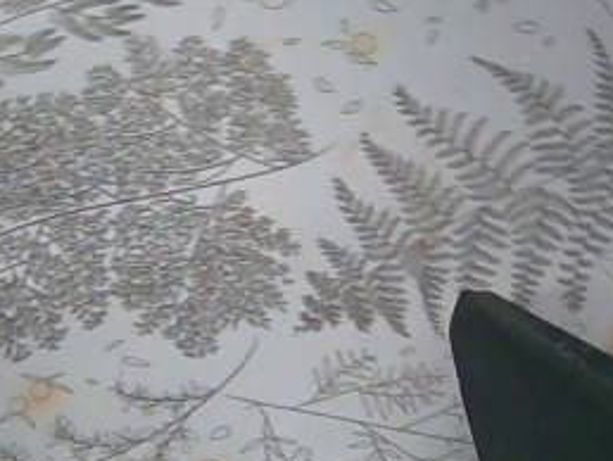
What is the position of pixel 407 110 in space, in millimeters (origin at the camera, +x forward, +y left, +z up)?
(322, -34, 41)

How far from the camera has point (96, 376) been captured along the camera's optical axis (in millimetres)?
309

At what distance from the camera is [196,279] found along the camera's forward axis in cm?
31.2

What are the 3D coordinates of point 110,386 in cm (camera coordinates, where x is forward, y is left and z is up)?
(31.1, 6.6, -5.2)

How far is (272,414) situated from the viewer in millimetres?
327

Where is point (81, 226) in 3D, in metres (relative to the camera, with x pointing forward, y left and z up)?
(0.300, 0.074, 0.001)

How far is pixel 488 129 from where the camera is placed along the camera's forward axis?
331 mm

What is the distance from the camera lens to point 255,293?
319 millimetres

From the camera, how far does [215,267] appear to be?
1.029 ft

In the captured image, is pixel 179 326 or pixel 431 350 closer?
pixel 179 326

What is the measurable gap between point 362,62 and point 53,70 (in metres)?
0.103

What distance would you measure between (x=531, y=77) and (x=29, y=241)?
180 mm

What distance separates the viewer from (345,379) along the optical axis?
0.332 meters

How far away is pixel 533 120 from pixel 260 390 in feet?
0.438

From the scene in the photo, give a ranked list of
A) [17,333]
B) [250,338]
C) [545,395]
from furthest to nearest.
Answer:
[250,338]
[17,333]
[545,395]

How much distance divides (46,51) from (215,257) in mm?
88

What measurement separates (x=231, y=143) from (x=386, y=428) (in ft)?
0.380

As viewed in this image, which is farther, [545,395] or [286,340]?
[286,340]

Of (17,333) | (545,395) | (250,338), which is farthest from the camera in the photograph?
(250,338)

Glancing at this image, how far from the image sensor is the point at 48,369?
304mm

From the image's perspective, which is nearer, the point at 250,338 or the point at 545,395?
the point at 545,395

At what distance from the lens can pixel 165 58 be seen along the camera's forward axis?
0.299 meters

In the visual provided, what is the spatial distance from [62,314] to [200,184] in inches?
2.48
